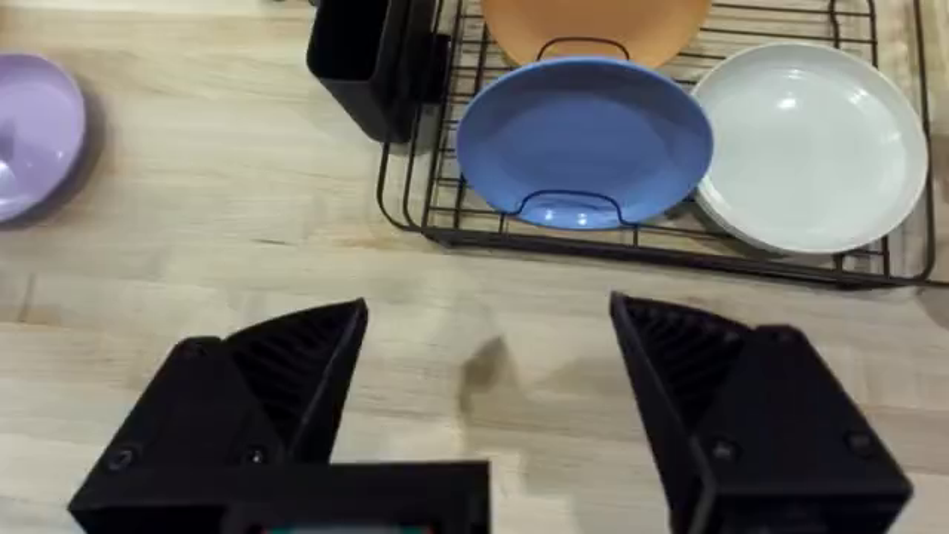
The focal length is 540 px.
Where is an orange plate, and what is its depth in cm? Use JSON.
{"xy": [595, 22], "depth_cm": 45.0}
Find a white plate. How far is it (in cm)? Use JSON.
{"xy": [810, 141], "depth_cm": 43.7}
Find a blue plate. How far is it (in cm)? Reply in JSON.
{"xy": [583, 141], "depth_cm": 39.1}
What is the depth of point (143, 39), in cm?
54.5
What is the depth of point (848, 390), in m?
0.417
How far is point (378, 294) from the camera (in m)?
0.460
